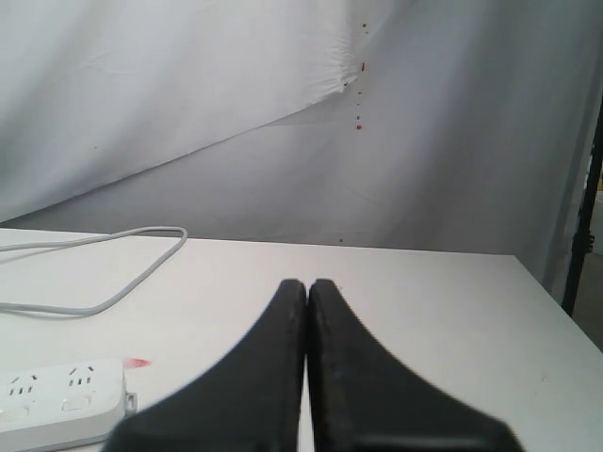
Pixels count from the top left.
How much higher or lower than the tool line is the strip located at 61,400, as seen by the wrist camera?
(A) up by 184 mm
(B) down by 184 mm
B
How far to go forward till I'm level with the strip located at 61,400?
(A) 330 mm
(B) 175 mm
(C) 50 mm
(D) 93 mm
B
For alignment with the strip located at 61,400, would you move the gripper left or right?
(A) left
(B) right
A
